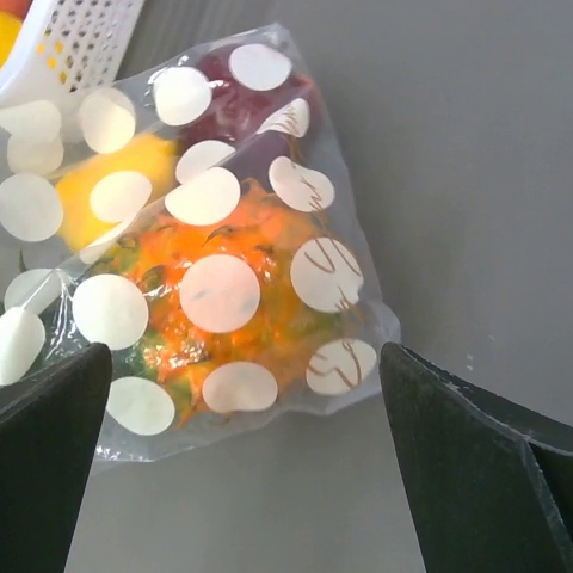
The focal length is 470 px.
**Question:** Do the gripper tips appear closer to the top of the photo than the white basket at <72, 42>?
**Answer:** no

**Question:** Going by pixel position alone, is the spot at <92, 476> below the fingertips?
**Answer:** yes

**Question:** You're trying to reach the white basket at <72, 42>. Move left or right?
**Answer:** left

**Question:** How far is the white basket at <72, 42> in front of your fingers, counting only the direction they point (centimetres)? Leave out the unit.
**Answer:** 21.1

